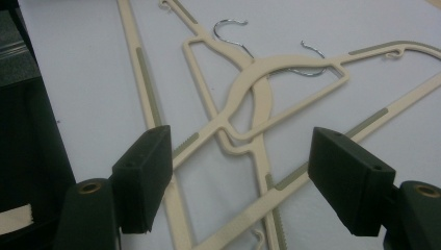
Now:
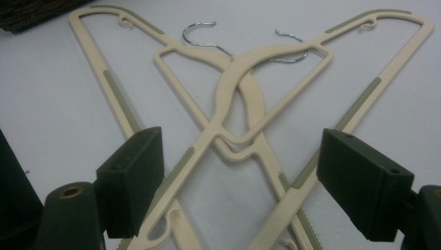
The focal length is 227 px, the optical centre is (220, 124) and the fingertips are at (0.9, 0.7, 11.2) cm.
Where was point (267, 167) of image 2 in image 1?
[258, 166]
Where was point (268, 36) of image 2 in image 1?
[294, 46]
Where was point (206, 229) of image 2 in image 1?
[193, 204]
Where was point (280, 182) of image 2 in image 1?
[265, 181]
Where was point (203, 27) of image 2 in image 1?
[234, 24]
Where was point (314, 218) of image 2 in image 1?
[287, 218]
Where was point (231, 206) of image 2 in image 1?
[218, 191]
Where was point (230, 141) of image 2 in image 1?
[231, 135]
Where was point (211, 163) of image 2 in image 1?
[211, 151]
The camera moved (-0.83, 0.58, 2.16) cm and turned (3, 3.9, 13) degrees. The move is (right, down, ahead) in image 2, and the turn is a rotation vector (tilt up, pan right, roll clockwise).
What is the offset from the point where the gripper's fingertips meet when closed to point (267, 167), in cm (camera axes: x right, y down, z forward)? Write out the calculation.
Same point in image 1: (258, 166)
Lens distortion: small
Without the rotation = (258, 166) rotated by (-3, -3.9, -13) degrees = (252, 170)
Shift in x = 252 − 267 = -15 px
Pixels from centre = 252 − 220 = 32 px
Depth = (focal length × move right − pixels from centre × move ahead) ÷ shift = (227 × (-0.83) − 32 × 2.16) ÷ (-15) = (-188.41 − 69.12) ÷ (-15) = -257.53 ÷ (-15) = 17.2 cm
Right of the camera = (x − centre x) × depth ÷ focal length = (267 − 220) × 17.2 ÷ 227 = 3.6 cm
Down from the camera = (y − centre y) × depth ÷ focal length = (167 − 124) × 17.2 ÷ 227 = 3.3 cm
Offset = (right, down, depth) − fingertips = (3.6, 3.3, 17.2) − (0.9, 0.7, 11.2) = (2.7, 2.6, 6.0) cm
If I closed now, would that point be between the fingertips? no
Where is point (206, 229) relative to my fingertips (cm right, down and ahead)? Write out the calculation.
Same point in image 1: (193, 204)
Lens distortion: small
Without the rotation = (193, 204) rotated by (-3, -3.9, -13) degrees = (197, 224)
Shift in x = 197 − 206 = -9 px, too small to triangulate
Depth by eye ≈ 15.5 cm
Right of the camera = (x − centre x) × depth ÷ focal length = (206 − 220) × 15.5 ÷ 227 = -1.0 cm
Down from the camera = (y − centre y) × depth ÷ focal length = (229 − 124) × 15.5 ÷ 227 = 7.2 cm
Offset = (right, down, depth) − fingertips = (-1.0, 7.2, 15.5) − (0.9, 0.7, 11.2) = (-1.9, 6.5, 4.3) cm
If I closed now, would that point be between the fingertips? no
